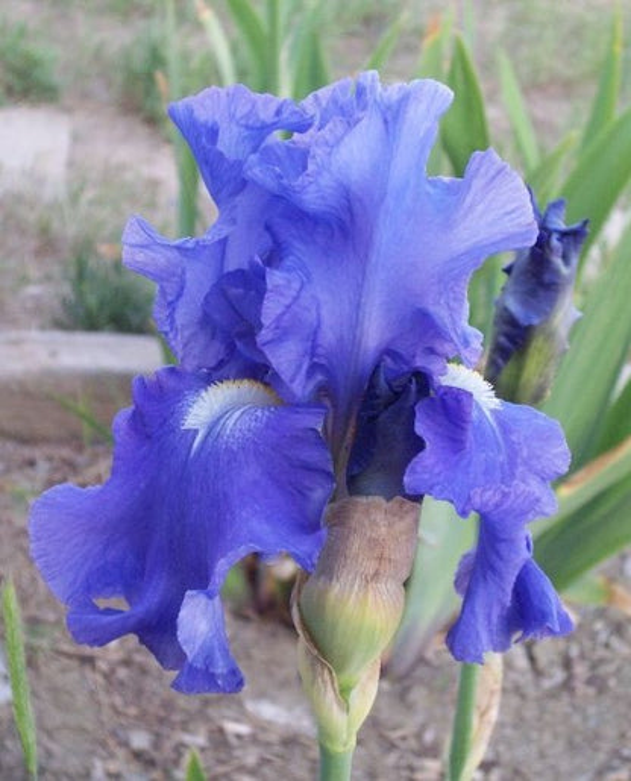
- the unopened blue bud at [536, 310] grasp width: 2.3 centimeters
- the blue bearded iris flower at [308, 378] width estimate: 14.3 centimeters
- the blue petal at [376, 243] measured width: 8.1 centimeters
- the brown papery bud sheath at [360, 583] camera distance: 41.3 centimeters
- length (the brown papery bud sheath at [360, 583]): 4.4 centimeters
